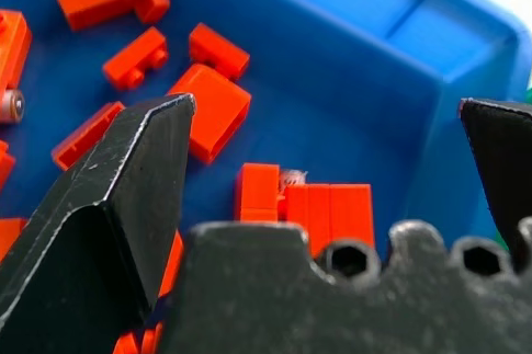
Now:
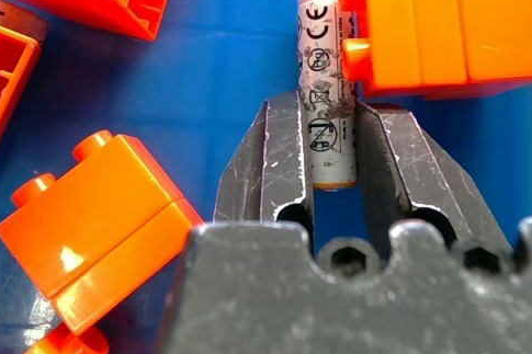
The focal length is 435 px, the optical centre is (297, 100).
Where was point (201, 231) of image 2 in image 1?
on the gripper
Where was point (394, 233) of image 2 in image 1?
on the gripper
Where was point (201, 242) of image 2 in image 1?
on the gripper
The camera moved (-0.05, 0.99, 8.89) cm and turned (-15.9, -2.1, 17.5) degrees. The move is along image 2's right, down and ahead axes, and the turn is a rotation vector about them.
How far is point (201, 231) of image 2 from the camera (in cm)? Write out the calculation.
Match in image 1: it moves with the camera, so can't triangulate
Estimated depth ≈ 5.7 cm
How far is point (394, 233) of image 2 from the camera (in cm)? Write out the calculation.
Match in image 1: it moves with the camera, so can't triangulate
Estimated depth ≈ 5.8 cm
